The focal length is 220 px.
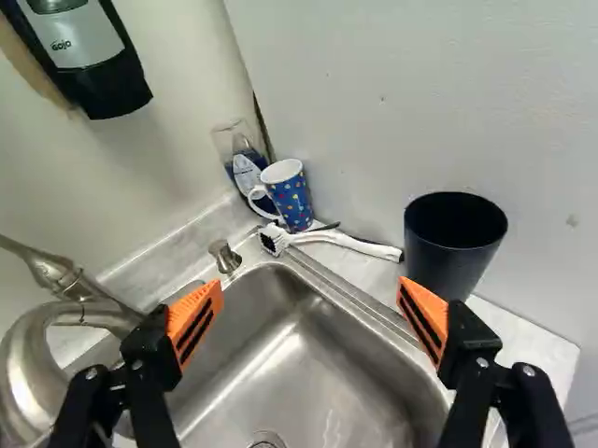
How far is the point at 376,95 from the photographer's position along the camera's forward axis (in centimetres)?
26.0

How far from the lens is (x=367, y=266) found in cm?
40.5

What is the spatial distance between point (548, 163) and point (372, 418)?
46.6 centimetres

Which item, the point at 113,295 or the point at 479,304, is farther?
the point at 113,295

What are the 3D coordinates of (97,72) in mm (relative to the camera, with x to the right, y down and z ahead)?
(-256, -196, 261)

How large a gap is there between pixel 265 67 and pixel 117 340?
0.55 m

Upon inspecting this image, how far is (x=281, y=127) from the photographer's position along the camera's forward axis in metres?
0.43

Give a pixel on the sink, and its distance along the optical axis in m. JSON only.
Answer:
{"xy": [319, 359], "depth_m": 0.501}

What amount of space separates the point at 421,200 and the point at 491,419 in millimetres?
246

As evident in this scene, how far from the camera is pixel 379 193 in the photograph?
1.141 feet

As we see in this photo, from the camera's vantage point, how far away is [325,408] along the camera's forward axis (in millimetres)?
441

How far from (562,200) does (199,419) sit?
0.67 meters

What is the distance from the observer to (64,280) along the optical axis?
297 mm

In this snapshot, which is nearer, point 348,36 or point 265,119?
point 348,36

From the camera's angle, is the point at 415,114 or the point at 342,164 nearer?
the point at 415,114

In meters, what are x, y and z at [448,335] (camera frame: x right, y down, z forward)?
(0.073, 0.053, 0.115)

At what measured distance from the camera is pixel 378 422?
39.7 centimetres

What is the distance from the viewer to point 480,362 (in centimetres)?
10.3
